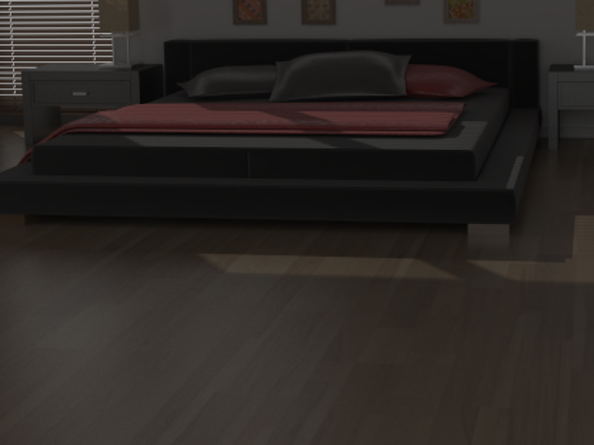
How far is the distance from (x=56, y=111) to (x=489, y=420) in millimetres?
5117

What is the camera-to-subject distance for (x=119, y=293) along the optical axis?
4.24 meters

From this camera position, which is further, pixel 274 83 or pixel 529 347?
pixel 274 83

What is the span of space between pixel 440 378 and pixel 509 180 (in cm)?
177

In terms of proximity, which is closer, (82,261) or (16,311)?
(16,311)

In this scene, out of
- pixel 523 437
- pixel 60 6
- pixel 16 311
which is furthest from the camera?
pixel 60 6

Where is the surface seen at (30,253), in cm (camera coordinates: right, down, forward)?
(-98, 11, 482)

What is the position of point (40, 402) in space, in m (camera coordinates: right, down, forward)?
(-0.64, 0.45, 3.28)

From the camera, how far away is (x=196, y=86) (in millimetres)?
6707

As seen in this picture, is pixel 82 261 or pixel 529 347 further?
pixel 82 261

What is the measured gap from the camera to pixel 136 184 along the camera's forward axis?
5118mm

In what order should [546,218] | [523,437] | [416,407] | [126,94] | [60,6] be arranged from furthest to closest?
[60,6] > [126,94] > [546,218] > [416,407] > [523,437]

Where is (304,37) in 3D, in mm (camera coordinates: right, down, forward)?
(45, -1074, 7319)

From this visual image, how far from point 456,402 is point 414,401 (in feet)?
0.34

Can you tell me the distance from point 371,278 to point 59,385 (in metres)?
1.28

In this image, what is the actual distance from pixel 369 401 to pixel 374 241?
1.67 metres

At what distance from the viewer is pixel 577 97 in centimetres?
661

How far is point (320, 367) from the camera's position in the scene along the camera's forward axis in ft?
11.3

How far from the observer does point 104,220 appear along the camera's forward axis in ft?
17.5

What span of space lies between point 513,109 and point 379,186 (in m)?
2.27

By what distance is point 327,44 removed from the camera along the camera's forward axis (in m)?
7.11

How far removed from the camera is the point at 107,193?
203 inches

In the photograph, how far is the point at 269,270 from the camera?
4.46 metres
